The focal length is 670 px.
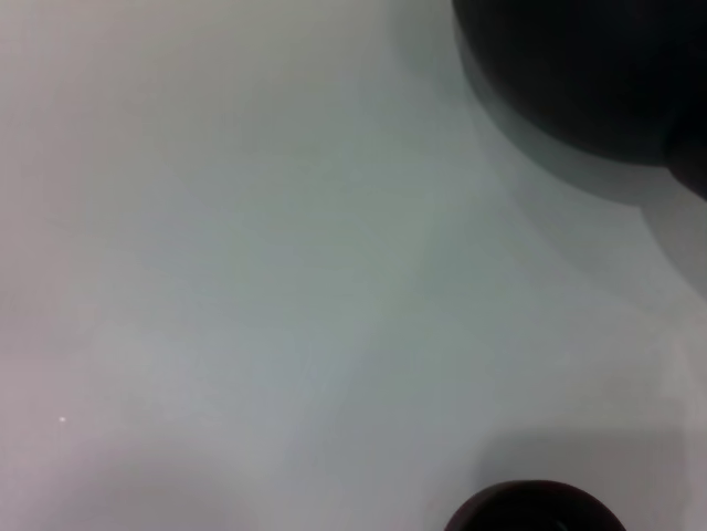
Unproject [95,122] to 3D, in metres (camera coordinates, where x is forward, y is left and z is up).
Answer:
(0.214, 0.084, 0.046)

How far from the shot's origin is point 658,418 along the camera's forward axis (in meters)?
0.211

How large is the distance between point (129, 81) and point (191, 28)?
28 mm

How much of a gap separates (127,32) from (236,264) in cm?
8.6

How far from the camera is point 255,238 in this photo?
21.1cm

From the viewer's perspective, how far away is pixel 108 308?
20.1 cm

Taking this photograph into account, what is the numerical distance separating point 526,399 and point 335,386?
0.060 meters

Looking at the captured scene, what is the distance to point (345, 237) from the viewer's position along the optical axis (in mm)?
214

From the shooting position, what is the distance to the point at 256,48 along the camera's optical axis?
22.6cm

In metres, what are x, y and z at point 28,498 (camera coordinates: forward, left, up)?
(0.187, 0.092, -0.064)

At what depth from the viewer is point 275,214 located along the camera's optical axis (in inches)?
8.41

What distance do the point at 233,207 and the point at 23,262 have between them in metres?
0.064

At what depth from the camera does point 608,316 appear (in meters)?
0.218

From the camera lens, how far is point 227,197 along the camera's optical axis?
21.3 centimetres

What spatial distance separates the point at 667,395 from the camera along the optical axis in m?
0.213

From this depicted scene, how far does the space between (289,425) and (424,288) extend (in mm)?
59

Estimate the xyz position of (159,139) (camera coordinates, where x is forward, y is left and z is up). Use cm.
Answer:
(21.5, 6.4, 4.1)
